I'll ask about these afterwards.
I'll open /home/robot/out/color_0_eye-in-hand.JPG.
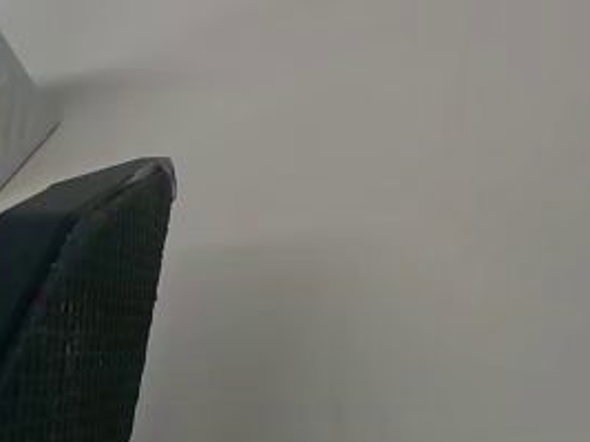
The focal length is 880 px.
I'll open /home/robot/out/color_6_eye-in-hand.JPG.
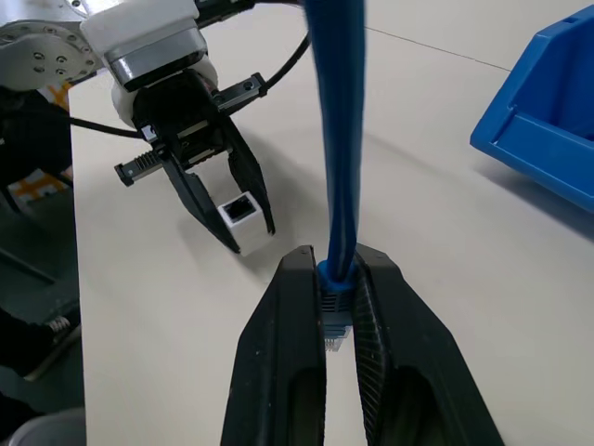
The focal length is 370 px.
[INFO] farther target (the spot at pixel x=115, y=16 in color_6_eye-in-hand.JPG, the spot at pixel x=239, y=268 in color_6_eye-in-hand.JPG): the spot at pixel x=239, y=268 in color_6_eye-in-hand.JPG
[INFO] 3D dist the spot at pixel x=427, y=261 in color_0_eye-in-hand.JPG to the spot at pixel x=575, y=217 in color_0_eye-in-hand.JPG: 2.1cm
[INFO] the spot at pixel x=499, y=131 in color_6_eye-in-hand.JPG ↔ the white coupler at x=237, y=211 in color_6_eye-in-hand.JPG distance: 14.8cm
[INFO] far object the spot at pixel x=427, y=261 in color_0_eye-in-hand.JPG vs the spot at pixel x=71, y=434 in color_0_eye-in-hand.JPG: the spot at pixel x=427, y=261 in color_0_eye-in-hand.JPG
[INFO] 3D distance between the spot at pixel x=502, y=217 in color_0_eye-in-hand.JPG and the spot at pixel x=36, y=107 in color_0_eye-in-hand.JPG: 7.9cm
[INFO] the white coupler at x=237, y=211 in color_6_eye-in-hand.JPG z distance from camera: 19.2cm
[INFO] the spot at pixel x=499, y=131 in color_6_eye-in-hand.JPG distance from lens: 19.8cm
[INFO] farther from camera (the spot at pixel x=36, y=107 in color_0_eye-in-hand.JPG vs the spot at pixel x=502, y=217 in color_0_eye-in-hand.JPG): the spot at pixel x=36, y=107 in color_0_eye-in-hand.JPG
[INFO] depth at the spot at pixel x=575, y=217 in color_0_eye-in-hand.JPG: 11.6cm
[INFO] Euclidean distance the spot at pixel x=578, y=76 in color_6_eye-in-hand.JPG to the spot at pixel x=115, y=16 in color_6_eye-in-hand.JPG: 23.4cm
